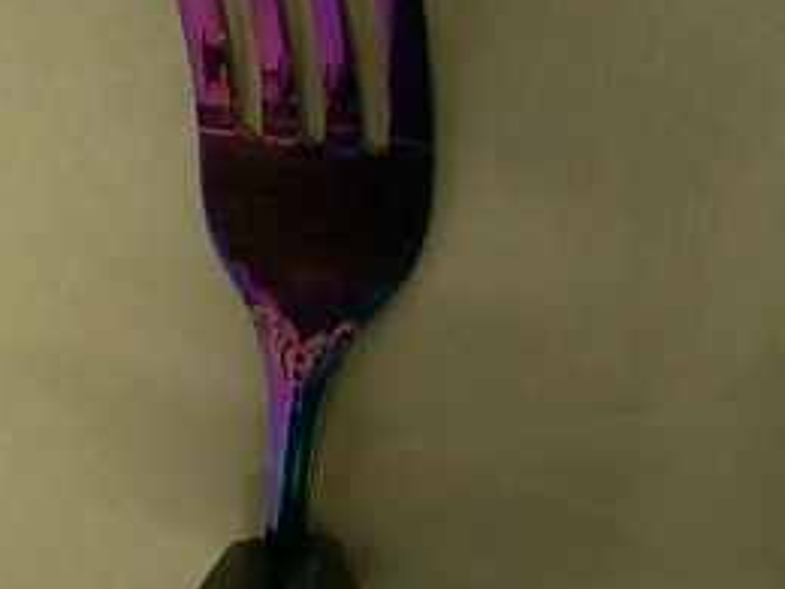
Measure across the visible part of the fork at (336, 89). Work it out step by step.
Actual span ≈ 2.5 cm
Edges: (199, 115), (430, 73)
Span in pixels = √((430 − 199)² + (115 − 73)²) = 235 px
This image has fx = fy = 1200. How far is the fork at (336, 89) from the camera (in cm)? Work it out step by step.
Depth = focal length × actual span ÷ span in pixels = 1200 × 2.5 ÷ 235 = 12.8 cm
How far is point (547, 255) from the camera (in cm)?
12.1
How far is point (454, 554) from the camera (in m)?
0.139
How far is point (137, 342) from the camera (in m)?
0.151
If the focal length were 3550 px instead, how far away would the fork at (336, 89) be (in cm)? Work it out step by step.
Depth = focal length × actual span ÷ span in pixels = 3550 × 2.5 ÷ 235 = 37.8 cm
